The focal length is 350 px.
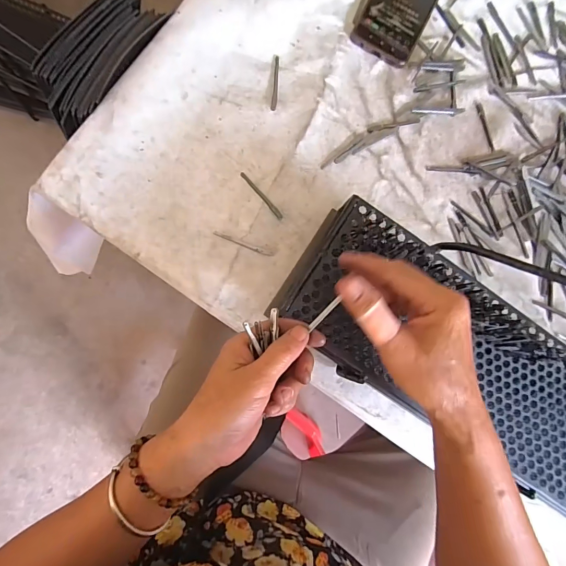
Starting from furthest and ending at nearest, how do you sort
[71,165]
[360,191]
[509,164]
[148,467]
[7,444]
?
[7,444] → [509,164] → [360,191] → [71,165] → [148,467]

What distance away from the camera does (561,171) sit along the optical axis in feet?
1.574

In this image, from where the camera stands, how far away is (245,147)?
39.6cm

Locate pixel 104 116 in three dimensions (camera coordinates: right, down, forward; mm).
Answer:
(-189, -175, 362)

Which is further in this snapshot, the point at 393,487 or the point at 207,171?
the point at 393,487

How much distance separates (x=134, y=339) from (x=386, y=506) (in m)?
0.715

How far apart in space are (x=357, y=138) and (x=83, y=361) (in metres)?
0.853

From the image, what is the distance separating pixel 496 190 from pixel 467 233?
7.2 centimetres

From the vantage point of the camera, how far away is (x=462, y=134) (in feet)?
1.515

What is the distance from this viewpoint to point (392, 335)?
0.240m

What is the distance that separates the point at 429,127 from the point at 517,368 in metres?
0.296

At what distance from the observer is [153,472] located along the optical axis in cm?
23.2

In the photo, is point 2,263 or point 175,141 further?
point 2,263

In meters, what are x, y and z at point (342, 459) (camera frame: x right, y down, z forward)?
(0.081, 0.245, 0.485)

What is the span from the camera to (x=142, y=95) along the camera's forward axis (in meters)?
0.376

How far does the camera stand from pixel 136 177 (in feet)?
1.199

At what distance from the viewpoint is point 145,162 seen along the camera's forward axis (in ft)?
1.217

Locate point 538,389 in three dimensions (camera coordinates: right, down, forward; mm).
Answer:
(257, 109, 369)

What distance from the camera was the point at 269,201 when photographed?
0.387m

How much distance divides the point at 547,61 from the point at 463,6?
13.4cm

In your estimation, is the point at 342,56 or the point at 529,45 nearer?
the point at 342,56

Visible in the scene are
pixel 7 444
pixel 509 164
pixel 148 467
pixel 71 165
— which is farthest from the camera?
pixel 7 444

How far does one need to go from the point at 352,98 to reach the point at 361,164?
0.082 meters
